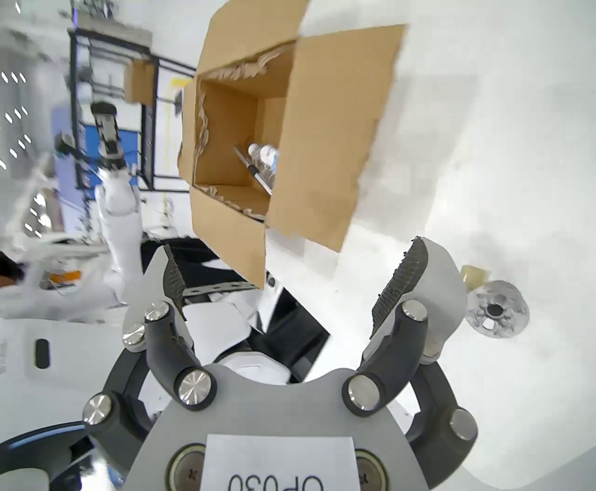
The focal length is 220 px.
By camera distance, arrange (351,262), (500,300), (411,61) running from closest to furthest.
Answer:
(500,300), (411,61), (351,262)

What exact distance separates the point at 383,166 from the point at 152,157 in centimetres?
152.0

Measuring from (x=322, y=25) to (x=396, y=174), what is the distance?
1.070ft

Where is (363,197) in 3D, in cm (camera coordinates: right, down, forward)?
(14.2, -7.7, 38.3)

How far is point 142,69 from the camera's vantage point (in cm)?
117.1

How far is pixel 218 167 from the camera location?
0.551m

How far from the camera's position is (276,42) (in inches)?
10.54

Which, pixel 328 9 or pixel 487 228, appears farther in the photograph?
pixel 328 9

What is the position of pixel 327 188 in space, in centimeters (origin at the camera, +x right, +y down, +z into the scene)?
(5.2, -6.2, 25.8)

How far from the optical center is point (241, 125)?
53.2cm

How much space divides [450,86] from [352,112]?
17.1 centimetres

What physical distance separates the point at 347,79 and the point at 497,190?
0.222 m

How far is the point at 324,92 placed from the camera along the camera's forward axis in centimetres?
23.7

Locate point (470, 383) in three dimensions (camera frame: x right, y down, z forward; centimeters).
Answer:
(27.1, 20.1, 29.1)

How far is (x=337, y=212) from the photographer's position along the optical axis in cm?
25.4

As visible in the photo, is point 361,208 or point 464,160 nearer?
point 464,160

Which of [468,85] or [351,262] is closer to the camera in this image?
[468,85]

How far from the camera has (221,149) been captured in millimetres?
532

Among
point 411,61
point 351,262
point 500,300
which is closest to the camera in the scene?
point 500,300

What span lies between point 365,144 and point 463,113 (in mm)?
169

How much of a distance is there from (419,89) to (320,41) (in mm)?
163

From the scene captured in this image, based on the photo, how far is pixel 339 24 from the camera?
1.199 ft

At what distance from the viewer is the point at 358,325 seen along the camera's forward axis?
16.93 inches
